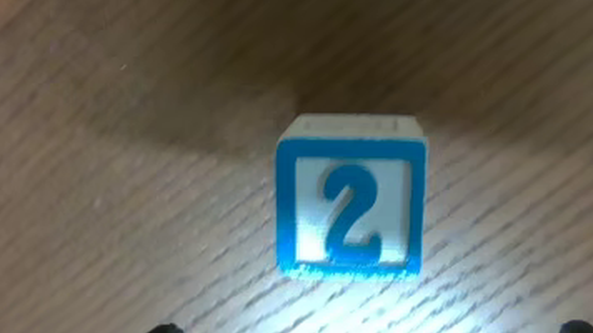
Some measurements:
distance camera to the spot at [585, 100]: 0.124 metres
nearer item, the spot at [575, 24] vs the spot at [120, 295]: the spot at [575, 24]
the spot at [307, 100] camera distance: 0.133 metres
measured depth of the spot at [230, 80]: 0.134 metres
range to the spot at [290, 75]: 0.132 metres
range to the spot at [488, 293]: 0.138 metres
